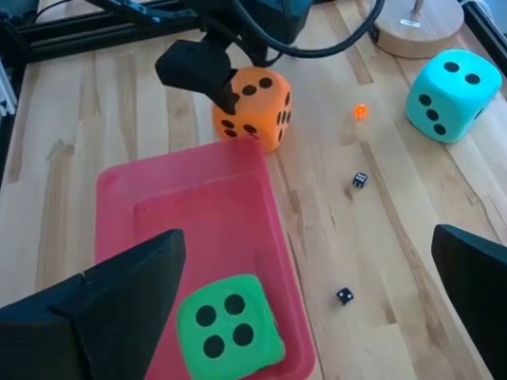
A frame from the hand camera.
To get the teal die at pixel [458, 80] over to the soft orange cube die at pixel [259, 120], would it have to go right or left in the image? left
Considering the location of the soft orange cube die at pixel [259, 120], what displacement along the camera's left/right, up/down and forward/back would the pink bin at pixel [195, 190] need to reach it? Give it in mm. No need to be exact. right by 84, up by 79, back by 50
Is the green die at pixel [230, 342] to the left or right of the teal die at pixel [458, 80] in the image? left
